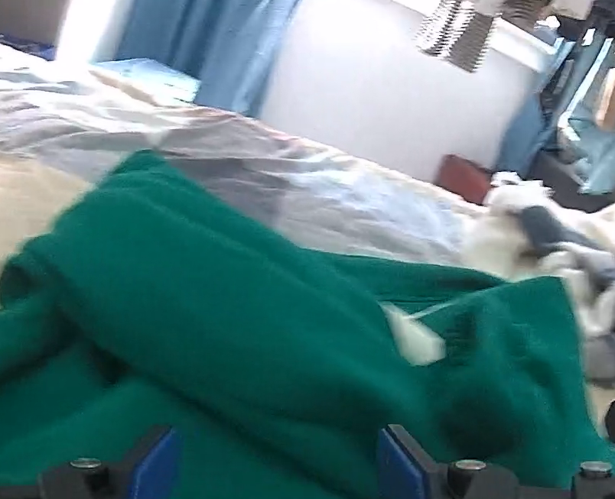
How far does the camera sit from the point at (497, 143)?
The camera is 246.2 centimetres from the point at (497, 143).
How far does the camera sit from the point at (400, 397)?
The camera is 22.7 centimetres from the point at (400, 397).
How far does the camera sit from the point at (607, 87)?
The camera is 147.5 centimetres from the point at (607, 87).
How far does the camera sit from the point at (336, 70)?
The camera is 224.5 centimetres from the point at (336, 70).
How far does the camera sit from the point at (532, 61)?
The camera is 221.6 centimetres from the point at (532, 61).
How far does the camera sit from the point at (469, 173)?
The camera is 223.9 centimetres from the point at (469, 173).
